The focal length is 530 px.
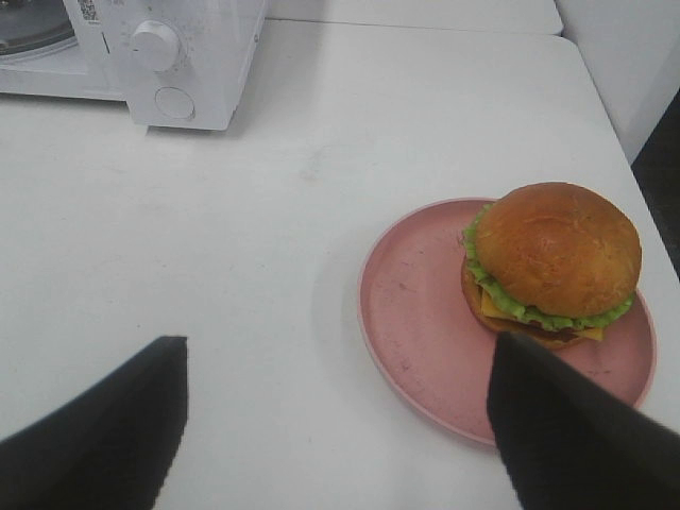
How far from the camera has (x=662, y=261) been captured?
17.63 inches

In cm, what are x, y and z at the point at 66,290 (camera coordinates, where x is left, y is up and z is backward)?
(20.8, -4.2, -40.7)

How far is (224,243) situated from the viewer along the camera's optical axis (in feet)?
1.45

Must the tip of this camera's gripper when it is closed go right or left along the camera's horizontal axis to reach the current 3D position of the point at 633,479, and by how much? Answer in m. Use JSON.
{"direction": "right", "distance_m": 0.038}

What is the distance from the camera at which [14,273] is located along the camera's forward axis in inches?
16.38

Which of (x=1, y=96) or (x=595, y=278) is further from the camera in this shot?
(x=1, y=96)

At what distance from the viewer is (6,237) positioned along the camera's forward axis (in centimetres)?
44.0

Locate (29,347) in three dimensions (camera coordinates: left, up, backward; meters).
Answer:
(0.217, -0.079, -0.374)

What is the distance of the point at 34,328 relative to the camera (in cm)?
38.4

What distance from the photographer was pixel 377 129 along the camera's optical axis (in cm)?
54.9

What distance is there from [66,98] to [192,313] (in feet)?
1.03

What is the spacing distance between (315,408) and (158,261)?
17.6 centimetres

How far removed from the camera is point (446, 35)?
2.210 feet

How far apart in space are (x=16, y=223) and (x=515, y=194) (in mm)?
401

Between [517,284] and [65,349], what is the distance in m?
0.31

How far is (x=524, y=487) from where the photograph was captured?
10.5 centimetres

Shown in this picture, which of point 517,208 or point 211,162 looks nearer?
point 517,208

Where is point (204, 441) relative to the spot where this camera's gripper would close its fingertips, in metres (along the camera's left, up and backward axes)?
(0.085, -0.098, -0.216)

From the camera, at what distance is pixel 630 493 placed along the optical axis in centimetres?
7.0

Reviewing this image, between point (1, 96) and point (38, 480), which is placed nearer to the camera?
point (38, 480)

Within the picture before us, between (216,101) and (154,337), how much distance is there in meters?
0.22

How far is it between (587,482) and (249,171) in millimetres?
448

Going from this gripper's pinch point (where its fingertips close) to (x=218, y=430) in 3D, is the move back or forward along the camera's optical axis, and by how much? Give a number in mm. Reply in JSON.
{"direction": "forward", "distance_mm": 220}

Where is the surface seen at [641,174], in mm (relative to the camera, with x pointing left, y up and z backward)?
(-320, 64, -571)

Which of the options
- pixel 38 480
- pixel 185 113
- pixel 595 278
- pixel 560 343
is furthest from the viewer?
pixel 185 113

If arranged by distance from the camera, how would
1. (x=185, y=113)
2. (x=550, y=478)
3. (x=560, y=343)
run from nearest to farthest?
1. (x=550, y=478)
2. (x=560, y=343)
3. (x=185, y=113)

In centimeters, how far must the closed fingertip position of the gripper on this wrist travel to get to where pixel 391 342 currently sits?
26.9
